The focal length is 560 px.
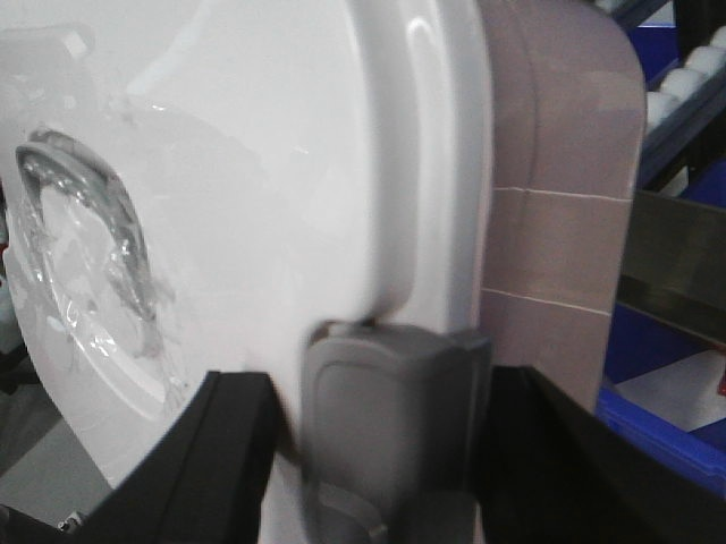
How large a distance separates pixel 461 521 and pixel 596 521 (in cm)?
3.4

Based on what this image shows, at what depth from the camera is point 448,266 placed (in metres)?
0.09

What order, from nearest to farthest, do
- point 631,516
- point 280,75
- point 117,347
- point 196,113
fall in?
point 631,516 → point 280,75 → point 196,113 → point 117,347

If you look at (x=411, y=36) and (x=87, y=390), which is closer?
(x=411, y=36)

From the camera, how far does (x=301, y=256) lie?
0.316ft

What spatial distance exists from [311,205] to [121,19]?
6.4 cm

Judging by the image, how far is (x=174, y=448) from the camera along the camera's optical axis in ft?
0.28

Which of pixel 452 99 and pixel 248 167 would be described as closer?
pixel 452 99

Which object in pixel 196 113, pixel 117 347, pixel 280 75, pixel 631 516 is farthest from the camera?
pixel 117 347

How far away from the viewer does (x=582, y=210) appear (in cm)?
10.8

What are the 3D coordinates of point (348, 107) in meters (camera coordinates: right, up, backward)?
(-0.002, 0.021, -0.079)

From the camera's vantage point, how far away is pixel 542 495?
7.8cm

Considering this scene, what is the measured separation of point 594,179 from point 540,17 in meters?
0.03

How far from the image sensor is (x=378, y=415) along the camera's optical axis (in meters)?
0.09

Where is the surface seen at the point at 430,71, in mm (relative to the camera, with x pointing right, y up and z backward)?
(10, 25, -79)

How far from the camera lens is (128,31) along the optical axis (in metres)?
0.12

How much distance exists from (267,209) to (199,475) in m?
0.04

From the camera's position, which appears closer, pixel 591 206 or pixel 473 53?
pixel 473 53

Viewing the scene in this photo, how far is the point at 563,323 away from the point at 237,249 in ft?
0.22

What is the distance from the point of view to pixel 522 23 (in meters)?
0.09

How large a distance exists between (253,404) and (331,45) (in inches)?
2.29

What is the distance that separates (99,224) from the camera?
15.8 cm

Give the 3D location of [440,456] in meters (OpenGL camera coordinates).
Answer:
(0.012, -0.032, -0.088)
